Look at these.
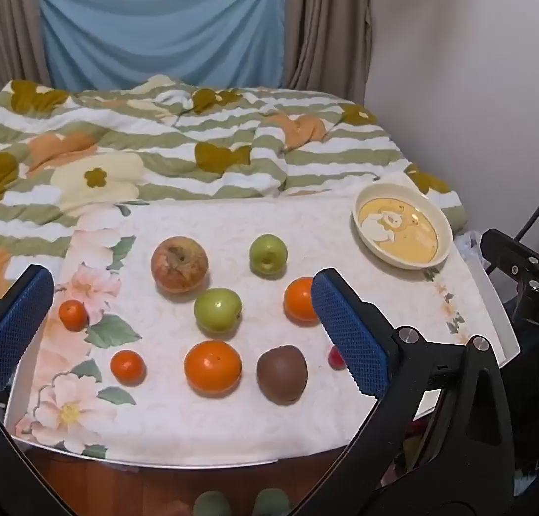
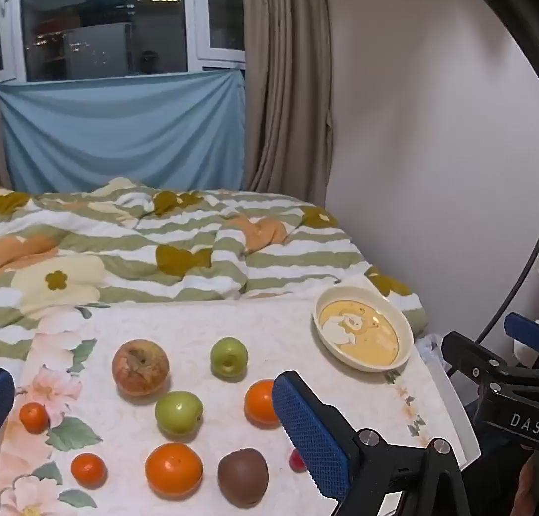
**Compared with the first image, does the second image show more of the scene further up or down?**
up

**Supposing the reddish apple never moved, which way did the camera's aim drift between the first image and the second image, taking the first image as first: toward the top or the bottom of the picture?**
the top

